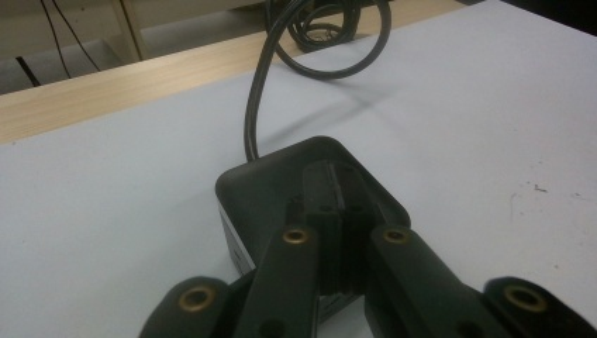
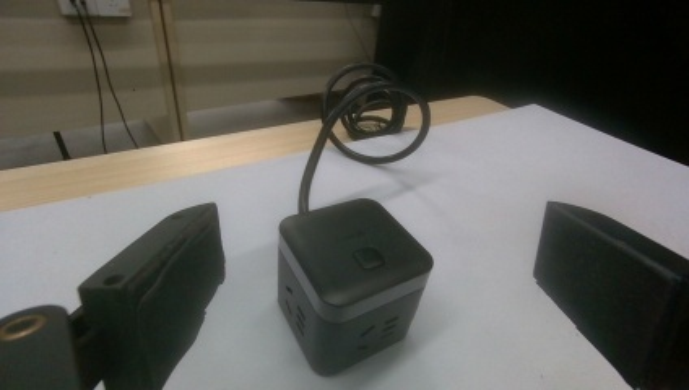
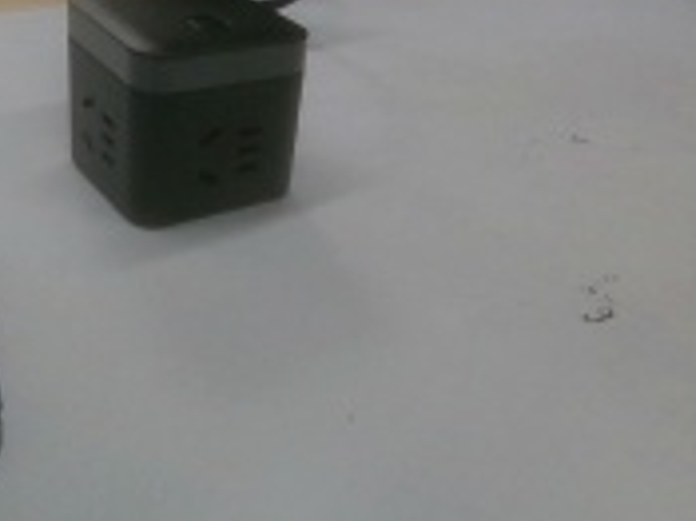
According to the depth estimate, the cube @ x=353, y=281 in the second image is 5.8 inches from the camera.
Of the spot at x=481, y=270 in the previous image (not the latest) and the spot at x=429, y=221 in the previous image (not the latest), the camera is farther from the spot at x=429, y=221 in the previous image (not the latest).
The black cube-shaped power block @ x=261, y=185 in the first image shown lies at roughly 4.7 inches from the camera.
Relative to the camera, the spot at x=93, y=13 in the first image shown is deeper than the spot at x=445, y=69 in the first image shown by 30.4 inches.
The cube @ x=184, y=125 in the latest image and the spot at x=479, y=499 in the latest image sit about 5.2 inches from each other.
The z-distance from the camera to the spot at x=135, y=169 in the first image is 7.6 inches.
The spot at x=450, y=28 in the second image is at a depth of 49.0 inches.
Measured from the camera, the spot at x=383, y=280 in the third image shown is 10.2 inches away.
